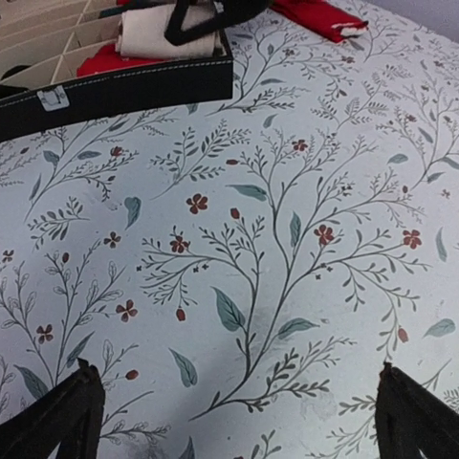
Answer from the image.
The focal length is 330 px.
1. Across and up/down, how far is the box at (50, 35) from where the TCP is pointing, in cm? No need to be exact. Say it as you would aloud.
Twenty-two centimetres to the left, then sixteen centimetres up
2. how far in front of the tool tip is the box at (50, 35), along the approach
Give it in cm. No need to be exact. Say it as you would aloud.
Thirty centimetres
